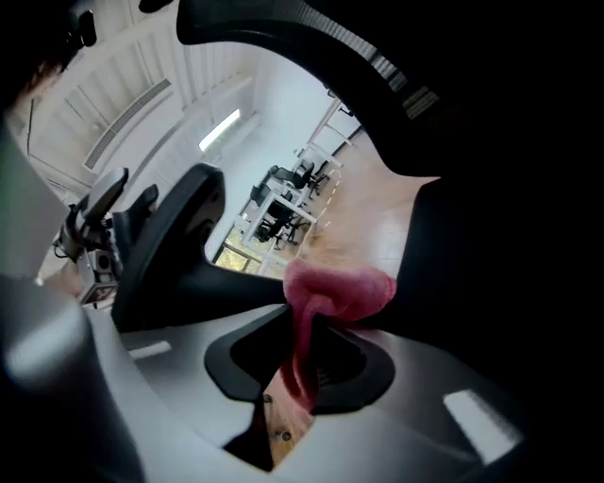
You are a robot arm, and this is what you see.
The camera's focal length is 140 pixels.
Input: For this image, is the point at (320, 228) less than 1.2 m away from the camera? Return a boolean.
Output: false
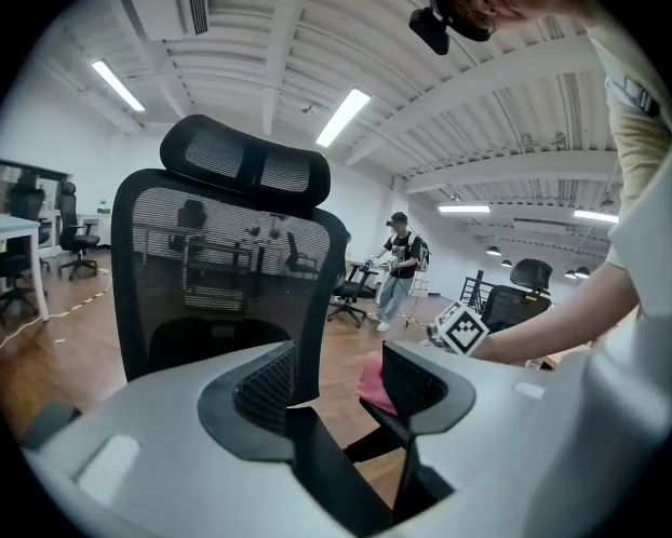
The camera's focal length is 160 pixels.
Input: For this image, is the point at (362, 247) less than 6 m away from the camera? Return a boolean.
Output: true
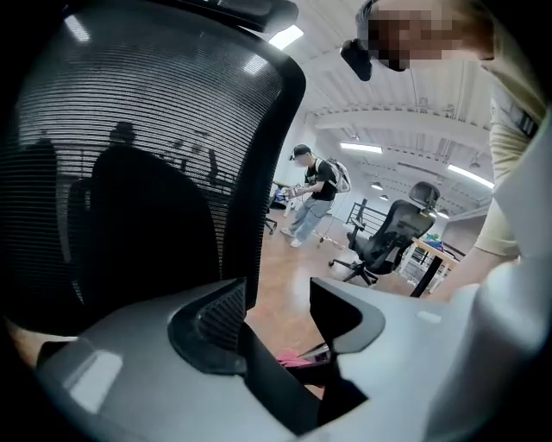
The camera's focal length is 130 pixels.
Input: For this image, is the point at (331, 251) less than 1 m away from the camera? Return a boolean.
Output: false
